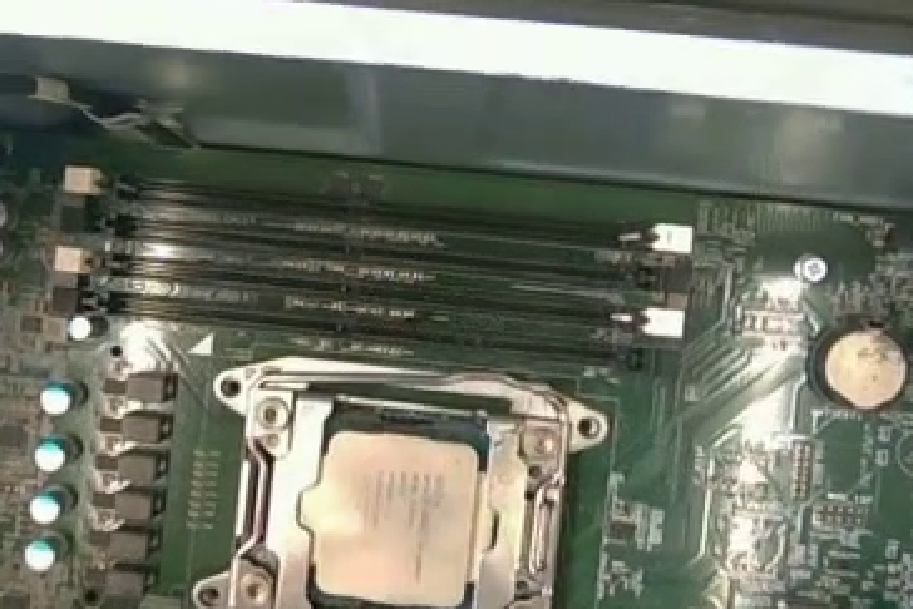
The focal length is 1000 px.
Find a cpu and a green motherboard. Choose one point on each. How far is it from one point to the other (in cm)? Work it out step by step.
Cpu: pixel (395, 510), depth ≈ 25.7 cm
Green motherboard: pixel (771, 499), depth ≈ 25.8 cm
Offset in the image plane ≈ 9.9 cm
Depth offset = 25.8 − 25.7 = 0.1 cm
Straight-line distance = √(offset in the image plane² + depth offset²) = √(9.9² + 0.1²) = 9.9 cm
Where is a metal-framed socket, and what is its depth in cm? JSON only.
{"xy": [249, 535], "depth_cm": 26.2}
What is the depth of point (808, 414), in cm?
25.8
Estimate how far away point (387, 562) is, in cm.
25.7
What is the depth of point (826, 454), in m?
0.258
